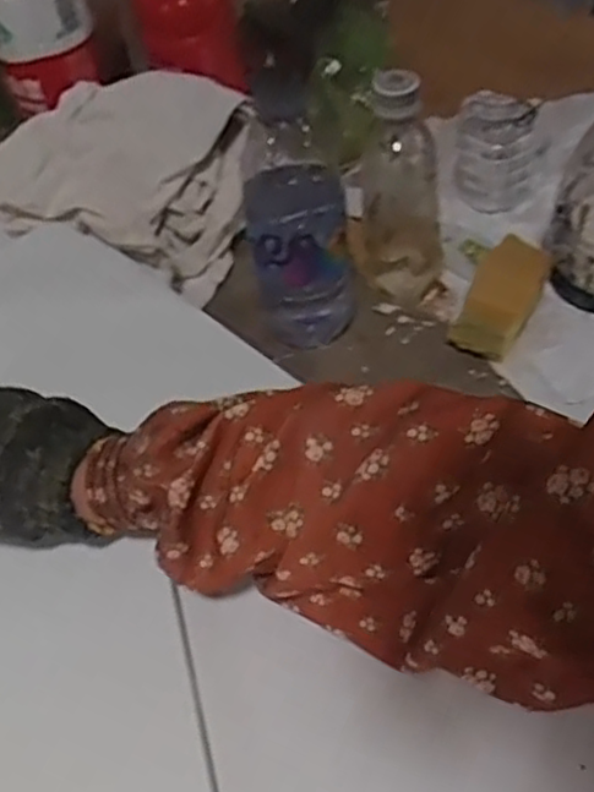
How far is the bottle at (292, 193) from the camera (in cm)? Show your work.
Opposite edges: (275, 70), (303, 350)
Actual size ≈ 20.2 cm
Apparent size = √((303 − 275)² + (350 − 70)²) = 281 px
Focal length ≈ 820 px
Depth = focal length × actual size ÷ apparent size = 820 × 20.2 ÷ 281 = 58.9 cm
